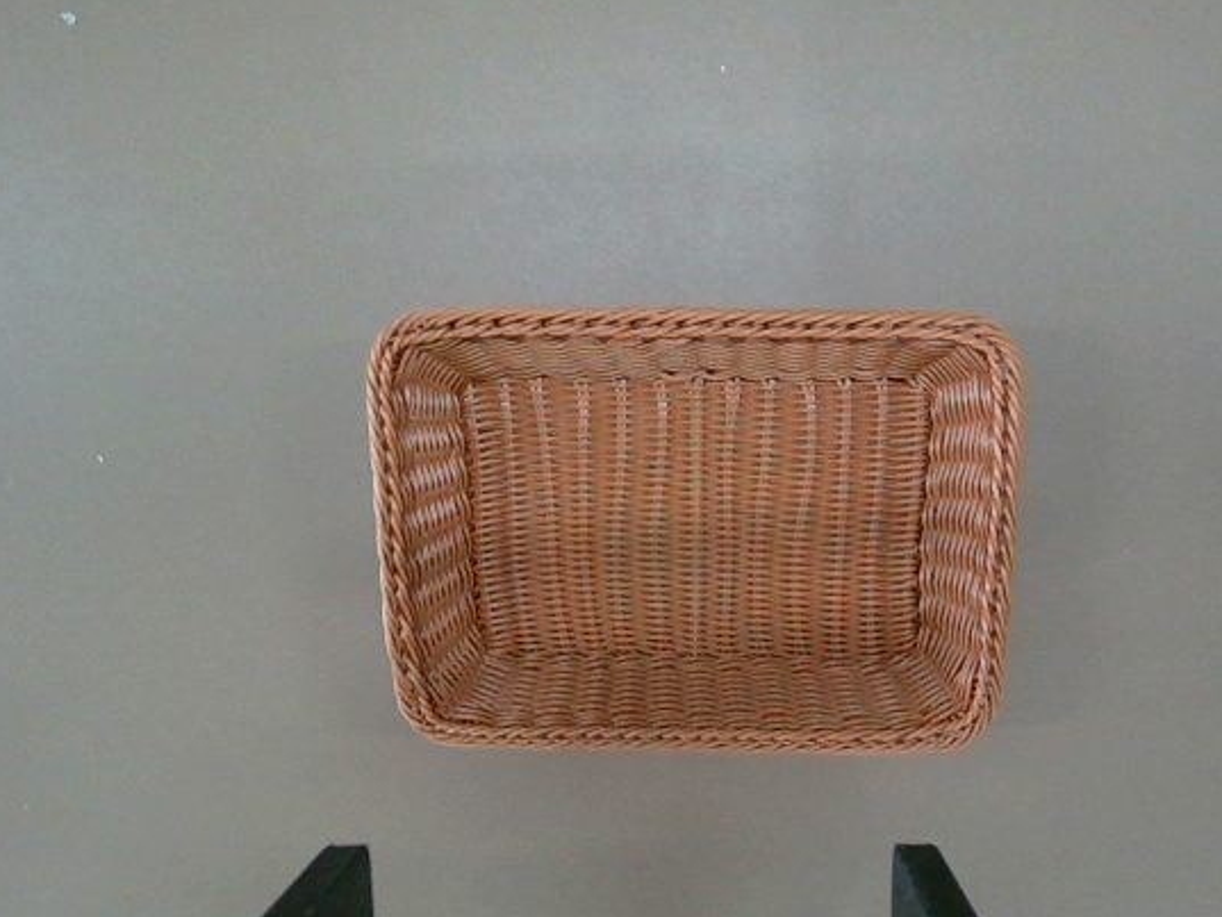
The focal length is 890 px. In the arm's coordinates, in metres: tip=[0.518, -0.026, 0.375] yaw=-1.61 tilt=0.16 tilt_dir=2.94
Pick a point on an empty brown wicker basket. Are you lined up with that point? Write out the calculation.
Empty brown wicker basket: at (697, 324)
Going straight down, the gripper lands at: (688, 482)
Error right in the picture ≈ 0.007 m
Error up in the picture ≈ 0.093 m
Picture right, in the arm's axes = (cos(yaw), sin(yaw)) = (cos(-1.61), sin(-1.61)) = (-0.039, -0.999)
Picture up, in the arm's axes = (-sin(yaw), cos(yaw)) = (0.999, -0.039)
Move = error right × picture right + error up × picture up = 0.007 × (-0.039, -0.999) + 0.093 × (0.999, -0.039) = (0.093, -0.011) m
Goal = tip + move = (0.518, -0.026) + (0.093, -0.011) = (0.611, -0.037) m
Length of the move = √(0.093² + (-0.011)²) = 0.094 m
Lined up (within 0.02 m)? 0.094 ≥ 0.02, so no
